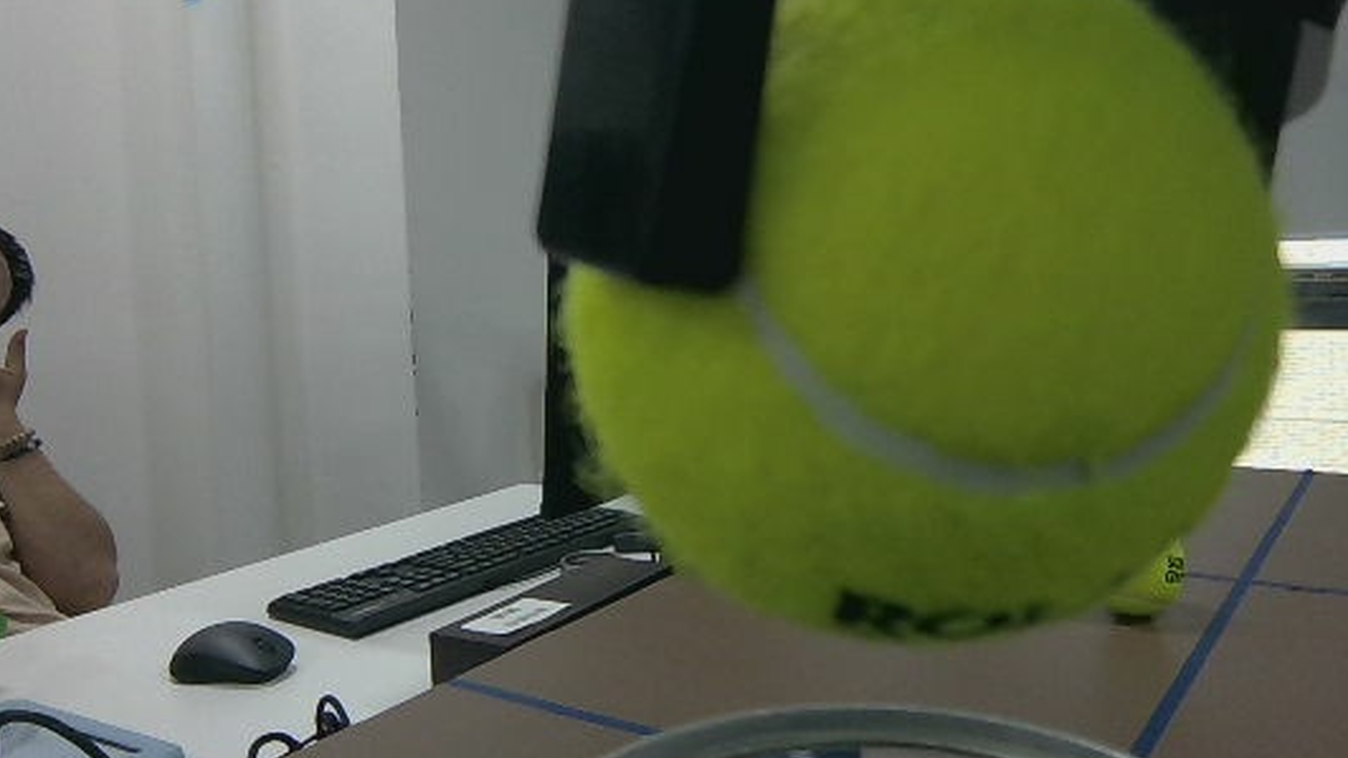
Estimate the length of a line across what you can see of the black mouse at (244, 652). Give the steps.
Actual size: about 9.8 cm
Opposite edges: (176, 652), (292, 652)
Size in the image = 292 - 176 = 116 px
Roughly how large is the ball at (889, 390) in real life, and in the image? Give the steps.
Actual size: about 6.2 cm
Opposite edges: (741, 596), (1156, 21)
Size in the image = sqrt((1156 - 741)^2 + (596 - 21)^2) = 709 px
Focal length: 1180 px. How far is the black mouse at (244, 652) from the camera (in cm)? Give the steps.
Depth = focal length * actual size / size in the image = 1180 * 9.8 / 116 = 99.7 cm
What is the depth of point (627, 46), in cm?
9.0
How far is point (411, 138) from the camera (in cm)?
227.5
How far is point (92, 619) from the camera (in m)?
1.19
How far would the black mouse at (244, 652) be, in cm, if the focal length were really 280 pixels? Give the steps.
Depth = focal length * actual size / size in the image = 280 * 9.8 / 116 = 23.7 cm
